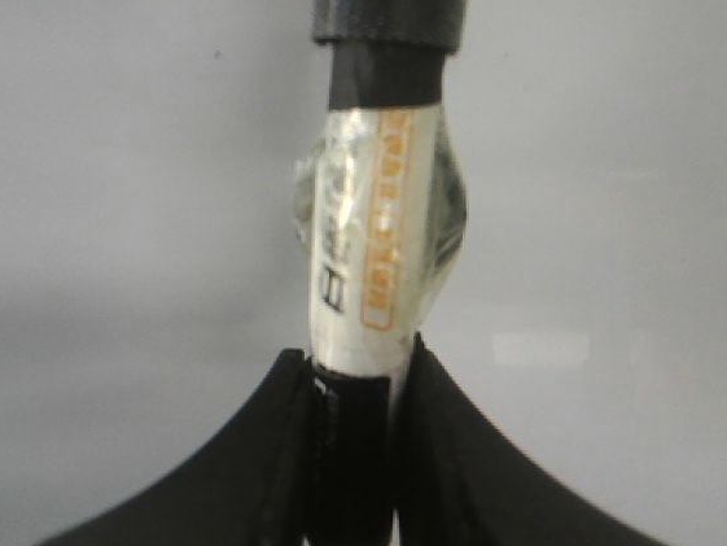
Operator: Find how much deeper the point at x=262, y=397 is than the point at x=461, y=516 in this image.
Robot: Roughly 2.9cm.
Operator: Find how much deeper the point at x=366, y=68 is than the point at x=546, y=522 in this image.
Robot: Roughly 2.0cm.
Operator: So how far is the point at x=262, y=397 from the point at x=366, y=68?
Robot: Roughly 5.3cm.
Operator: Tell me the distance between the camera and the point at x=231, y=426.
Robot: Roughly 9.0cm.
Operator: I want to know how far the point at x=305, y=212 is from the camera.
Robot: Roughly 10.1cm.
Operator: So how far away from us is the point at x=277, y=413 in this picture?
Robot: Roughly 9.5cm.
